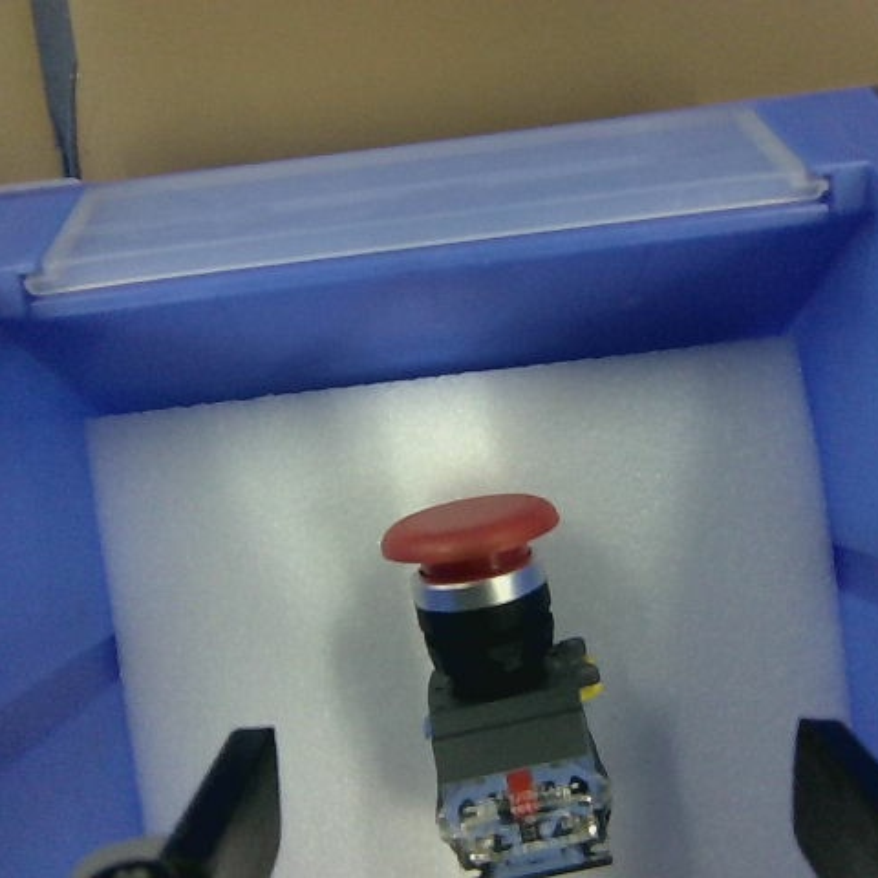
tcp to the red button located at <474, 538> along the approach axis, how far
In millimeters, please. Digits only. 18
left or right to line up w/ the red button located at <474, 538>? left
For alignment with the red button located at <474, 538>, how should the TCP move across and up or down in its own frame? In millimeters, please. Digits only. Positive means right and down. -11, -35
